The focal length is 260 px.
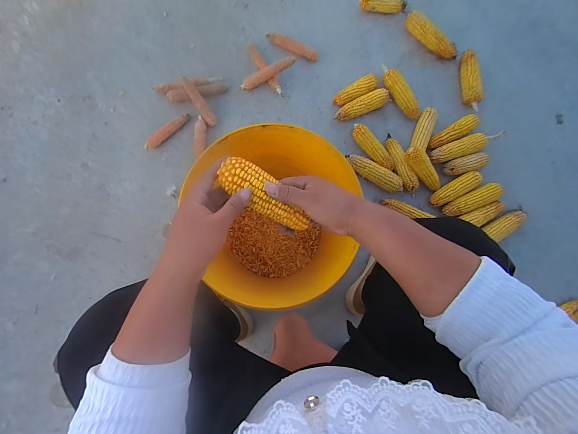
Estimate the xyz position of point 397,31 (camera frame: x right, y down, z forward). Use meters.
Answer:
(0.356, -0.610, 0.862)

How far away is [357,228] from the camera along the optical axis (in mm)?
309

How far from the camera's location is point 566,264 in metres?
0.675

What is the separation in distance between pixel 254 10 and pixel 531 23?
0.936 m

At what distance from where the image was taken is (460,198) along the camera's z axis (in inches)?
28.61

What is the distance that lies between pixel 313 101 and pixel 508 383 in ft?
2.556

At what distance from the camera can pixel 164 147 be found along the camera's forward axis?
76.2 centimetres

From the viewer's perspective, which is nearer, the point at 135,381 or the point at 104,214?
the point at 135,381

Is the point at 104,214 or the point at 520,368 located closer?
the point at 520,368

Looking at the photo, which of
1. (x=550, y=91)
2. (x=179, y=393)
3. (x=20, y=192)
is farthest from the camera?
(x=550, y=91)

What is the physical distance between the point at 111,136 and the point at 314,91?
0.617m

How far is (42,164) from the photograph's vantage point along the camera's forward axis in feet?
2.404

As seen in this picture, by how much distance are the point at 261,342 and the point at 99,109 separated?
0.811 meters

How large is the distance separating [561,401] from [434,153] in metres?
0.692

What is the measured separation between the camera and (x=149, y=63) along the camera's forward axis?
796mm

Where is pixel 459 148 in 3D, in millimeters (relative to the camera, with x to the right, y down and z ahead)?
(485, -194, 744)

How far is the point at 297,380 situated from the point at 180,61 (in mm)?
906

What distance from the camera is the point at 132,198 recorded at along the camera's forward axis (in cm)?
74.1

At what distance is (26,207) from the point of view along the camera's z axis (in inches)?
27.90

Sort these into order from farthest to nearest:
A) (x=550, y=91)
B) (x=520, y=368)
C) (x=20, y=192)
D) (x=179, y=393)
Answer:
(x=550, y=91), (x=20, y=192), (x=179, y=393), (x=520, y=368)

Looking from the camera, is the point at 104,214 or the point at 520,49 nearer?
the point at 104,214

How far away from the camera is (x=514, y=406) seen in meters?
0.208

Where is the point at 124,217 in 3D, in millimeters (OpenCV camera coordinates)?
(-460, 2, 733)
